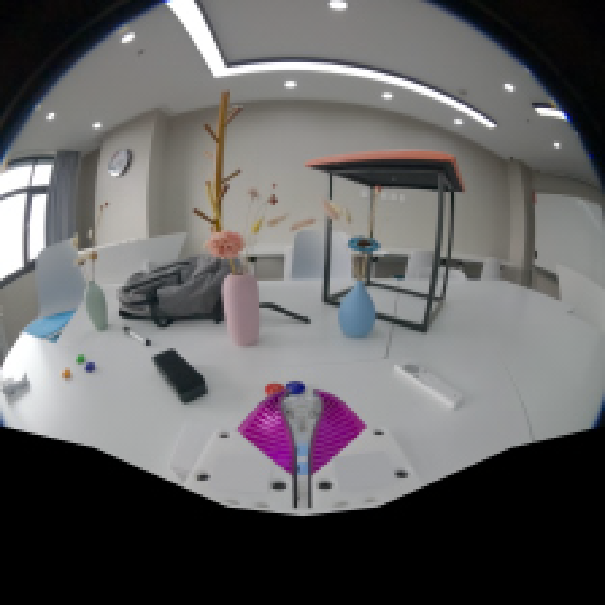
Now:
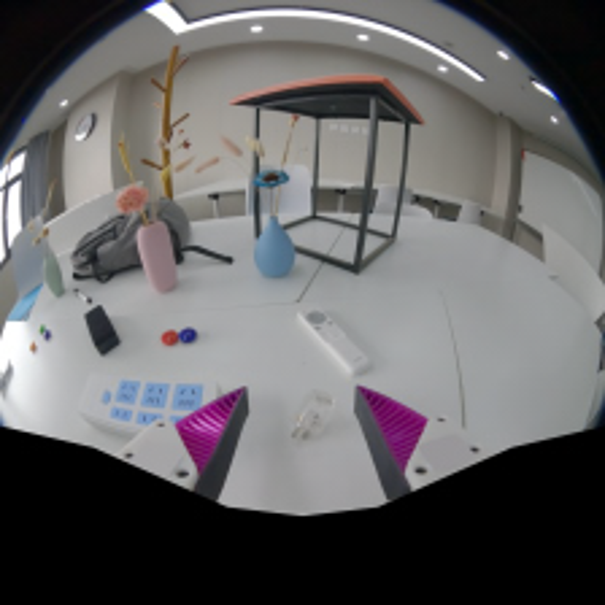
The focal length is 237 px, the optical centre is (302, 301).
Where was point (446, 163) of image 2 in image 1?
[467, 222]
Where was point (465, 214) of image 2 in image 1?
[488, 271]
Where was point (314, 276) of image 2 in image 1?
[391, 336]
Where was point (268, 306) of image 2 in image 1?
[362, 361]
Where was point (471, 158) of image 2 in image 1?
[488, 212]
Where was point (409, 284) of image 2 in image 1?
[467, 338]
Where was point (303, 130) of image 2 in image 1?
[336, 197]
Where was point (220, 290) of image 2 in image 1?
[308, 347]
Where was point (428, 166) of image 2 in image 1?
hidden
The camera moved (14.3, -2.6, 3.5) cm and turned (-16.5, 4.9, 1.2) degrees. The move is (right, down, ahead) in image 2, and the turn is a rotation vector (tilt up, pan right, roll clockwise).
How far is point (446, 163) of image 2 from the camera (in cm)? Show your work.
In image 1: (467, 222)
Lens distortion: too large to triangulate
Depth by eye ≈ 239.5 cm
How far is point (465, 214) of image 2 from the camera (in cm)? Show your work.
In image 1: (488, 271)
Lens distortion: too large to triangulate
Depth by eye ≈ 222.5 cm
